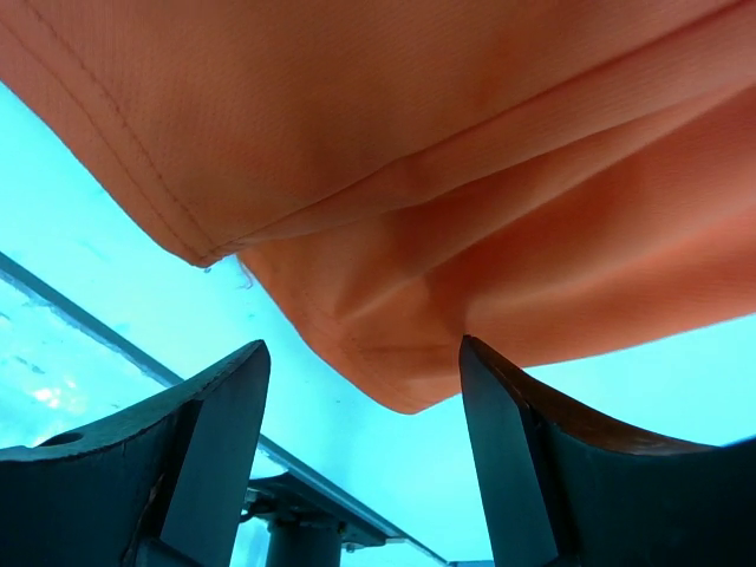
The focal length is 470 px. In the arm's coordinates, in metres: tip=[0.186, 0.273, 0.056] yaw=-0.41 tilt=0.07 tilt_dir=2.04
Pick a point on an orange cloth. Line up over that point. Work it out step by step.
Orange cloth: pixel (523, 176)
Spot straight below the gripper: (366, 312)
Gap right in the picture ≈ 0.041 m
Gap up in the picture ≈ 0.053 m
Picture right, in the arm's axes = (cos(yaw), sin(yaw)) = (cos(-0.41), sin(-0.41)) = (0.917, -0.399)
Picture up, in the arm's axes = (-sin(yaw), cos(yaw)) = (0.399, 0.917)
Move = gap right × picture right + gap up × picture up = 0.041 × (0.917, -0.399) + 0.053 × (0.399, 0.917) = (0.059, 0.032) m
Target = tip + move = (0.186, 0.273) + (0.059, 0.032) = (0.245, 0.305) m
Distance to move = √(0.059² + 0.032²) = 0.067 m
Lined up before moving (within 0.02 m)? 0.067 ≥ 0.02, so no
